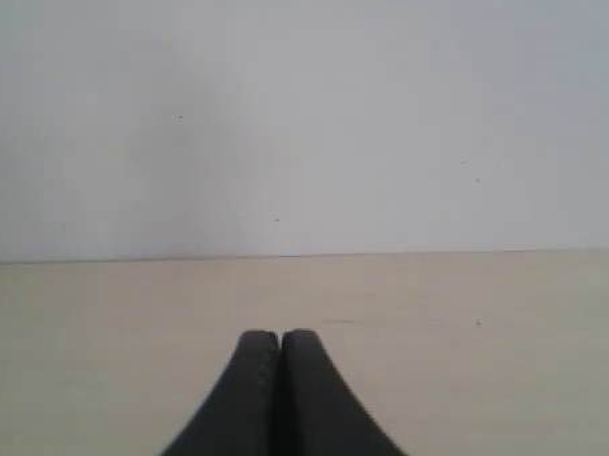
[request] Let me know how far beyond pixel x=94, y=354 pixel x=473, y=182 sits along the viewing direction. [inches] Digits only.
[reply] 3.9
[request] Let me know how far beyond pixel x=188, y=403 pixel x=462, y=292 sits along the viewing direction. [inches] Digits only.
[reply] 5.2
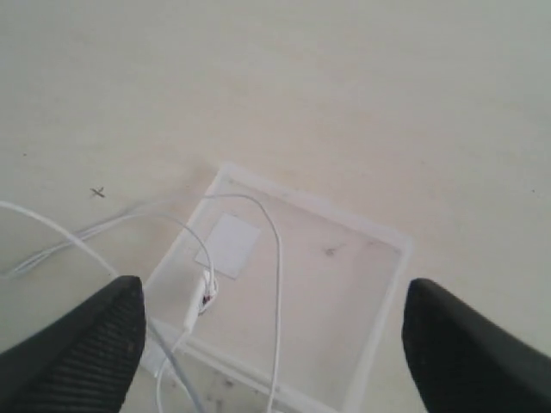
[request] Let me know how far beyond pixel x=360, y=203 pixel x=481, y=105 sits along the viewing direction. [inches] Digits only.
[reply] 1.5
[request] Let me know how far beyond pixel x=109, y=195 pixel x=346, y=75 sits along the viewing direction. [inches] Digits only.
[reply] 2.0
